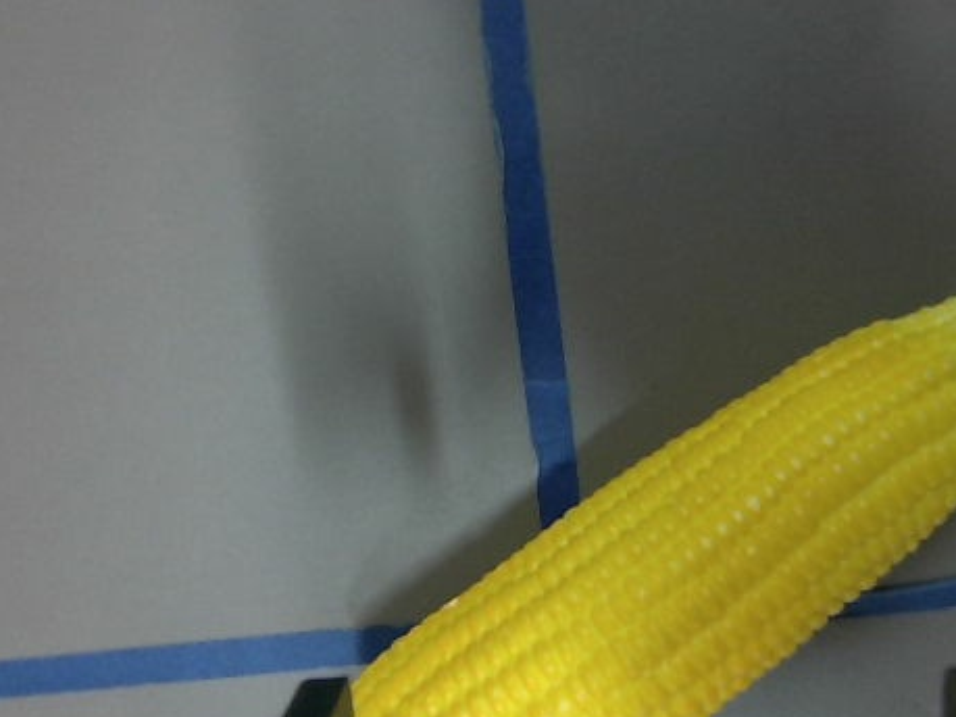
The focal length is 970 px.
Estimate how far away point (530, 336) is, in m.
0.23
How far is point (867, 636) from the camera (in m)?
0.23
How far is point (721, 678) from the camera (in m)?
0.19
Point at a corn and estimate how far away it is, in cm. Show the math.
Location: (623, 626)
Opposite edges: (645, 460), (790, 654)
Apparent size = √((790 − 645)² + (654 − 460)²) = 242 px
Physical size ≈ 4.7 cm
Distance from the camera = focal length × physical size / apparent size = 970 × 4.7 / 242 = 18.8 cm
